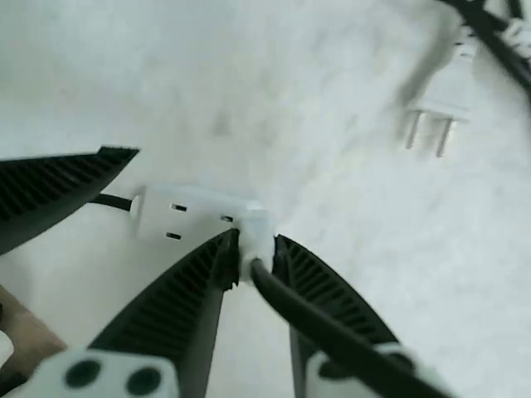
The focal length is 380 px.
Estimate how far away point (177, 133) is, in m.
0.181
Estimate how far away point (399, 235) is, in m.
0.167
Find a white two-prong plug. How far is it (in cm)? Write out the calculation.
Position in the image: (445, 99)
Opposite edges: (428, 81), (470, 108)
Size in the image = sqrt((470 - 428)**2 + (108 - 81)**2) = 50 px
Actual size ~ 2.1 cm
Distance from the camera = focal length * actual size / size in the image = 380 * 2.1 / 50 = 16.0 cm
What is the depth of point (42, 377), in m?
0.069
